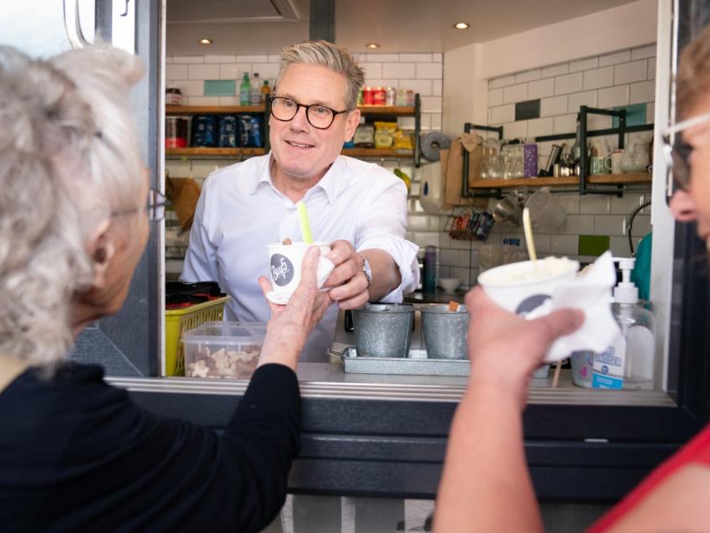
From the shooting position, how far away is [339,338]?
1.98 m

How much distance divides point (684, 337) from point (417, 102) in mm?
4075

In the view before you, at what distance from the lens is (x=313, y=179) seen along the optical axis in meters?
2.45

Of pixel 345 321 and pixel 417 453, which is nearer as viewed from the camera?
pixel 417 453

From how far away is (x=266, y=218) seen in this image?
2.48 metres

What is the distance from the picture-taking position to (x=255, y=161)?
2603 mm

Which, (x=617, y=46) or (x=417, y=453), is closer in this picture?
(x=417, y=453)

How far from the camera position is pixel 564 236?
4721mm

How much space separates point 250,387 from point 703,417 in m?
0.77

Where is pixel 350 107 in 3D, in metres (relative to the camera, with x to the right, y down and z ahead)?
(-0.01, -0.52, 2.38)

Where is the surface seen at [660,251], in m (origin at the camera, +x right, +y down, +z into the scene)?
(0.57, -0.03, 1.33)

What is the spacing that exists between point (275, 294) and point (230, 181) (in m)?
1.22

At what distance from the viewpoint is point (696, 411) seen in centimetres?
124

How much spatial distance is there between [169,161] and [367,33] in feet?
6.42

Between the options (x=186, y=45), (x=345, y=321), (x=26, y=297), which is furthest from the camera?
(x=186, y=45)

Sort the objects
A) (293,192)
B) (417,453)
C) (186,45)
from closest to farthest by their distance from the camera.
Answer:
(417,453)
(293,192)
(186,45)

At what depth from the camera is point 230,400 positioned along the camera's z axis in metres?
1.28

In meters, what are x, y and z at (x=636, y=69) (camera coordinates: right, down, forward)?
(1.70, -1.19, 4.34)

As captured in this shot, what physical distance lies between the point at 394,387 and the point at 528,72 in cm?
412

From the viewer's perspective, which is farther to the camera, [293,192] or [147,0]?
[293,192]

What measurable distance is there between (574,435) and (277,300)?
1.98ft

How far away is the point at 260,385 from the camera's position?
1128 mm

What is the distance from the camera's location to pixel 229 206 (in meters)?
2.52
